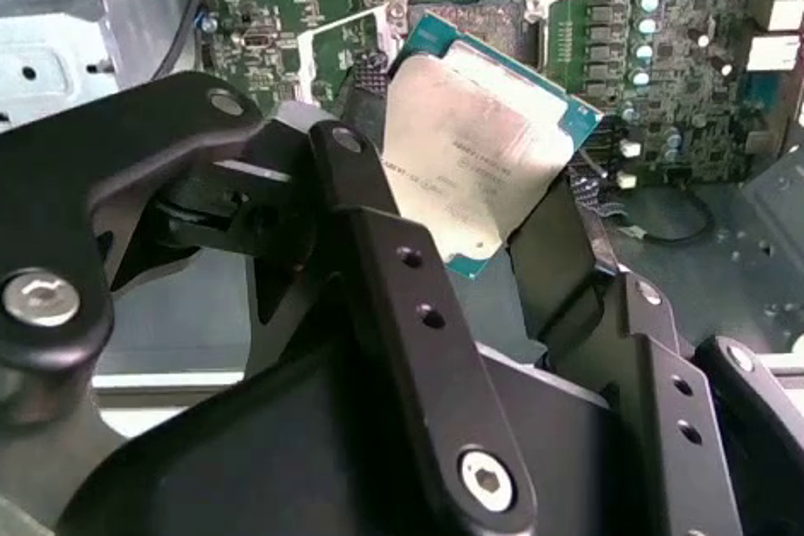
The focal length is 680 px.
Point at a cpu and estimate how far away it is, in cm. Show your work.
Position in the image: (473, 161)
Opposite edges: (386, 97), (538, 199)
Span in the image = sqrt((538 - 386)^2 + (199 - 97)^2) = 183 px
Physical span ≈ 4.1 cm
Depth = focal length * physical span / span in the image = 680 * 4.1 / 183 = 15.2 cm
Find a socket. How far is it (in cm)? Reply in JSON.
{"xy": [466, 0], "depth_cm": 34.5}
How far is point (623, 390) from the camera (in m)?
0.094
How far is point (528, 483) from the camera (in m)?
0.065
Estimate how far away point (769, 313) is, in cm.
29.4
